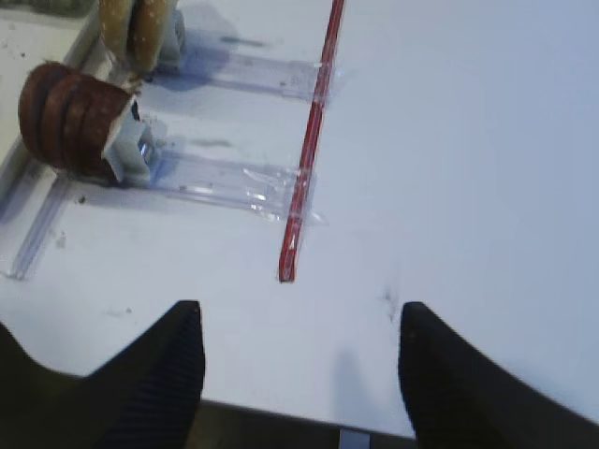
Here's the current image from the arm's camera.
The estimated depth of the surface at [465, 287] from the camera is 30.2 cm.
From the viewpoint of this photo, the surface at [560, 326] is 29.2 cm away.
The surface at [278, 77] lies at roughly 38.6 cm from the camera.
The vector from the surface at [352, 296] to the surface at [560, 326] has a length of 13.2 cm.
